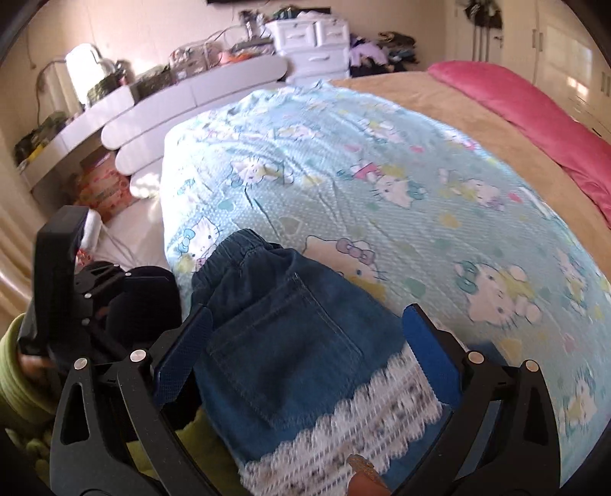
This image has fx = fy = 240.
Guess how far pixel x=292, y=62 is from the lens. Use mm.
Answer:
1206 mm
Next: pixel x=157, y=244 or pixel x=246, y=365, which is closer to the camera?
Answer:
pixel x=246, y=365
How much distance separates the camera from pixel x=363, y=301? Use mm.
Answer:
210 mm
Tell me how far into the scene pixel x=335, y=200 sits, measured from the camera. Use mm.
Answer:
322 mm
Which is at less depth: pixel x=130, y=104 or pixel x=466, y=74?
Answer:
pixel x=466, y=74
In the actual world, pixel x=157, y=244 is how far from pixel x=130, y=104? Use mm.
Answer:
819 mm
